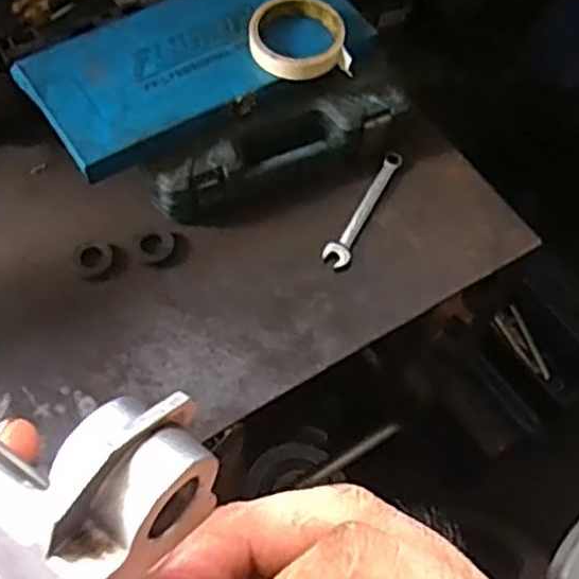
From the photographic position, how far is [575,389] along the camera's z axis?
53.64 inches

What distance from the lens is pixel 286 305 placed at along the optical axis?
682mm

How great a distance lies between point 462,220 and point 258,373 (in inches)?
10.31

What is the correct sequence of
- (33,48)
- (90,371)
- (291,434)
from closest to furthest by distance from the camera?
(90,371) → (33,48) → (291,434)

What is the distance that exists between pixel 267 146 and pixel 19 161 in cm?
25.5

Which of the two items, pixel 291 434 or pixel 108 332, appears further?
pixel 291 434

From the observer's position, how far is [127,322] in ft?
2.22

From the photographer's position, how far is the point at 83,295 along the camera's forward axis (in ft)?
2.27

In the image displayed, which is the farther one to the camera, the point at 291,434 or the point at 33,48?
the point at 291,434

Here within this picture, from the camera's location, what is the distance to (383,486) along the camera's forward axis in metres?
1.27

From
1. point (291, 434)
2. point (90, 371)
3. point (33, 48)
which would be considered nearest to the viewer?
point (90, 371)

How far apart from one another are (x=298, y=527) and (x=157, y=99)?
22.86 inches

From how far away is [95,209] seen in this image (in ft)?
2.36

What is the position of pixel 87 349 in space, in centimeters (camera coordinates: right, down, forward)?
(-18.0, 5.3, 66.8)

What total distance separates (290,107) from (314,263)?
0.508 ft

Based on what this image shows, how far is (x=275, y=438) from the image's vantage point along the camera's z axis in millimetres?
1252

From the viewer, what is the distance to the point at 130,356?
66.0 cm

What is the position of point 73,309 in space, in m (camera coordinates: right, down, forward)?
(-0.199, 0.018, 0.689)

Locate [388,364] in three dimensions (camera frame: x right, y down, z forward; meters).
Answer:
(0.168, 0.127, 1.258)

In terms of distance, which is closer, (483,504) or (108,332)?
(108,332)

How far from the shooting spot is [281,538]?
0.537 ft

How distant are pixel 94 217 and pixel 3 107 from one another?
0.503 ft

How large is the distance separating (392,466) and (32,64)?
0.88m
